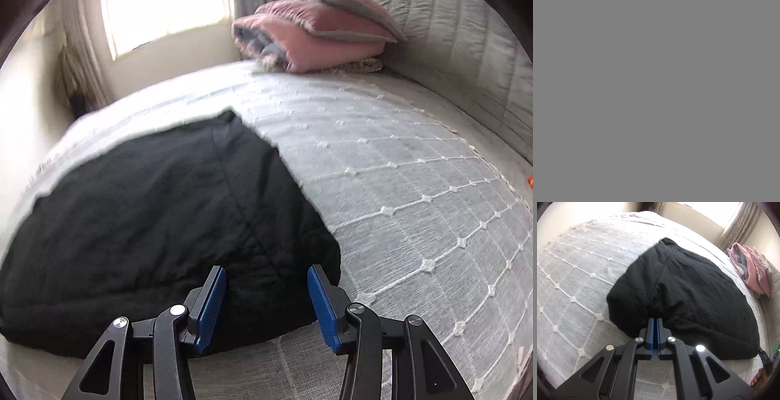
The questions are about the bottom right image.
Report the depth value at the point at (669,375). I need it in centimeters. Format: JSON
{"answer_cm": 10.7}
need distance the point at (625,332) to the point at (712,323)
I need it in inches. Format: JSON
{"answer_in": 5.4}
